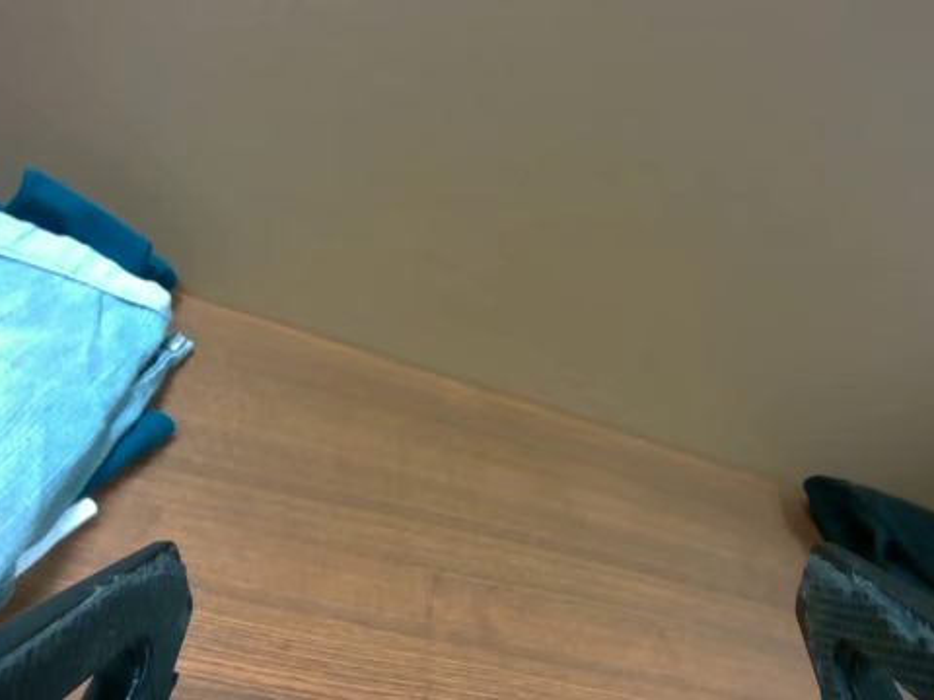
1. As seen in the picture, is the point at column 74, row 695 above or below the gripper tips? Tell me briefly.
The point at column 74, row 695 appears below the gripper tips in the picture.
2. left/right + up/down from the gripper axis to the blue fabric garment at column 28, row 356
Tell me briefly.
It's 285 millimeters to the left and 96 millimeters down.
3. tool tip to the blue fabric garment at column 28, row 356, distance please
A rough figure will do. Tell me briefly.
Something like 402 millimeters.
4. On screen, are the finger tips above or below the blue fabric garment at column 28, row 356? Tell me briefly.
In the shot, the finger tips are below the blue fabric garment at column 28, row 356.
